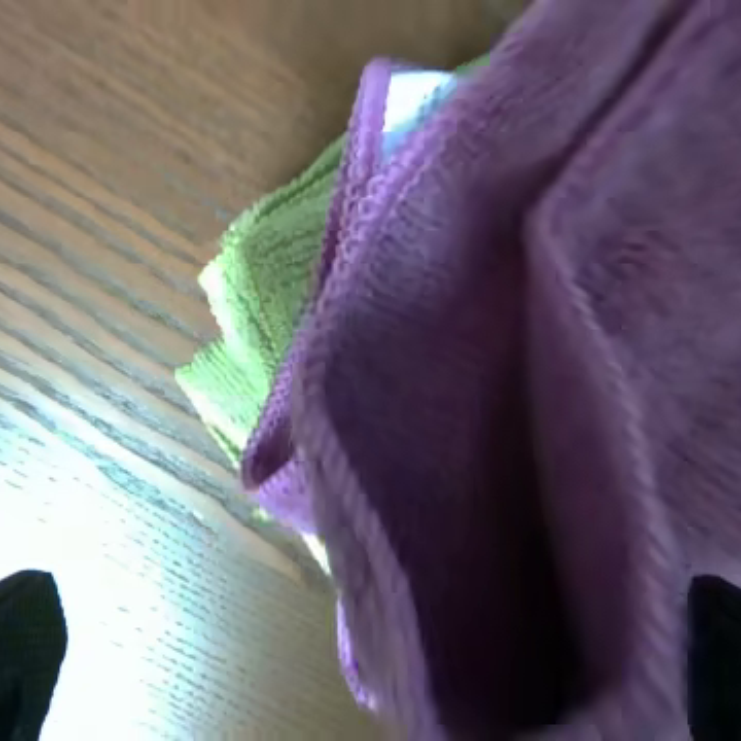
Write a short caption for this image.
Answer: Purple and green cloths piled on a wood-grain surface.
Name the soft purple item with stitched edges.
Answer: A purple cloth
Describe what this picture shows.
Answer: A close-up of a rumpled purple cloth lying over a green cloth on a wood-grain surface, with dark gripper tips at the lower edges.
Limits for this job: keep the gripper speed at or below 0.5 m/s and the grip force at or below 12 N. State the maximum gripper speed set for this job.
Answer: The maximum gripper speed is 0.5 m/s.
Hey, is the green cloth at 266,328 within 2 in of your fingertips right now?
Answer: No.
